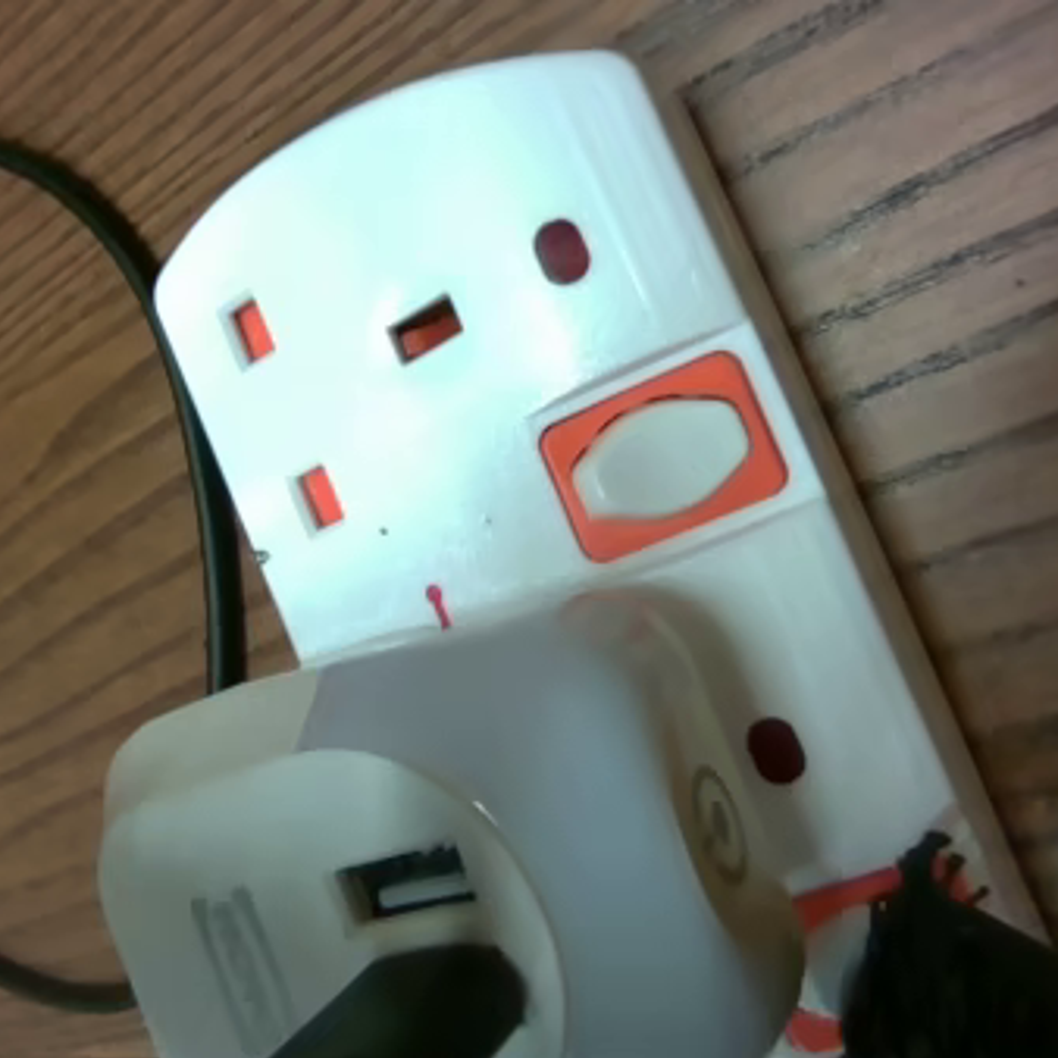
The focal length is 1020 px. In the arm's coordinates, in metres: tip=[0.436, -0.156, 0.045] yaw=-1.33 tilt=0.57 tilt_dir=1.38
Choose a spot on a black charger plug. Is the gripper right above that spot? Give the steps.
Black charger plug: pixel (392, 1034)
Going straight down, the gripper lands at: (380, 931)
Error right in the image ≈ 0.013 m
Error up in the image ≈ 0.006 m (measured in the arm's xy plane; from this camera angle, the point appears below the landing spot)
Image right, in the arm's axes = (cos(yaw), sin(yaw)) = (cos(-1.33), sin(-1.33)) = (0.238, -0.971)
Image up, in the arm's axes = (-sin(yaw), cos(yaw)) = (0.971, 0.238)
Move = error right · image right + error up · image up = 0.013 · (0.238, -0.971) + 0.006 · (0.971, 0.238) = (0.009, -0.011) m
Target = tip + move = (0.436, -0.156) + (0.009, -0.011) = (0.445, -0.167) m
Length of the move = √(0.009² + (-0.011)²) = 0.014 m
Lined up (within 0.02 m)? 0.014 < 0.02, so yes
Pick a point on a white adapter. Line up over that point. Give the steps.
White adapter: pixel (455, 846)
Going straight down, the gripper lands at: (380, 931)
Error right in the image ≈ 0.011 m
Error up in the image ≈ 0.014 m
Image right, in the arm's axes = (cos(yaw), sin(yaw)) = (cos(-1.33), sin(-1.33)) = (0.238, -0.971)
Image up, in the arm's axes = (-sin(yaw), cos(yaw)) = (0.971, 0.238)
Move = error right · image right + error up · image up = 0.011 · (0.238, -0.971) + 0.014 · (0.971, 0.238) = (0.016, -0.007) m
Target = tip + move = (0.436, -0.156) + (0.016, -0.007) = (0.452, -0.163) m
Length of the move = √(0.016² + (-0.007)²) = 0.017 m
Already lined up (within 0.02 m)? 0.017 < 0.02, so yes
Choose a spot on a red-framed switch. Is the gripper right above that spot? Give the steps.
Red-framed switch: pixel (662, 471)
Going straight down, the gripper lands at: (380, 931)
Error right in the image ≈ 0.016 m
Error up in the image ≈ 0.041 m
Image right, in the arm's axes = (cos(yaw), sin(yaw)) = (cos(-1.33), sin(-1.33)) = (0.238, -0.971)
Image up, in the arm's axes = (-sin(yaw), cos(yaw)) = (0.971, 0.238)
Move = error right · image right + error up · image up = 0.016 · (0.238, -0.971) + 0.041 · (0.971, 0.238) = (0.044, -0.006) m
Target = tip + move = (0.436, -0.156) + (0.044, -0.006) = (0.480, -0.162) m
Length of the move = √(0.044² + (-0.006)²) = 0.044 m
Lined up (within 0.02 m)? 0.044 ≥ 0.02, so no
